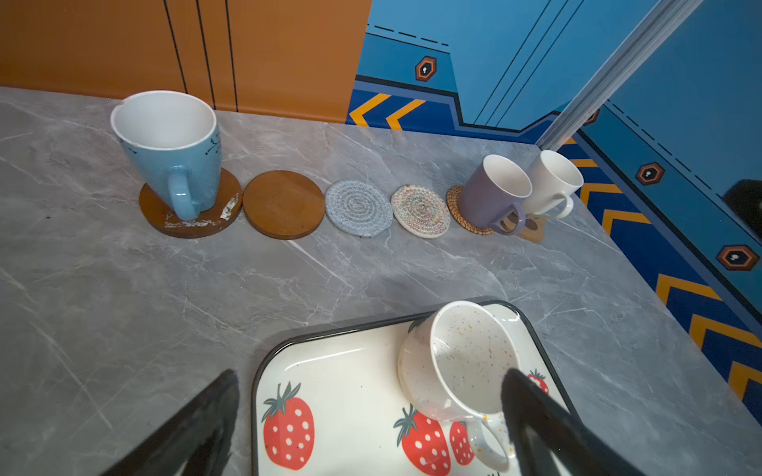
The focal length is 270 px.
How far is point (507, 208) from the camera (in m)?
0.411
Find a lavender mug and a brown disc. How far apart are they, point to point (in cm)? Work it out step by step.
Lavender mug: pixel (490, 189), depth ~ 40.5 cm
Brown disc: pixel (284, 200), depth ~ 37.0 cm
Offset across the image ~ 30.2 cm
Depth offset = 40.5 - 37.0 = 3.5 cm
Total distance = sqrt(offset across the image**2 + depth offset**2) = sqrt(30.2**2 + 3.5**2) = 30.4 cm
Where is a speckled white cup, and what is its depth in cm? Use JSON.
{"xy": [458, 354], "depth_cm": 31.5}
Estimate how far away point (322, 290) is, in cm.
32.8
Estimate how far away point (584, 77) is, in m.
0.638
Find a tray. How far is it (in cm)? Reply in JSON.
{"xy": [326, 377], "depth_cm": 27.5}
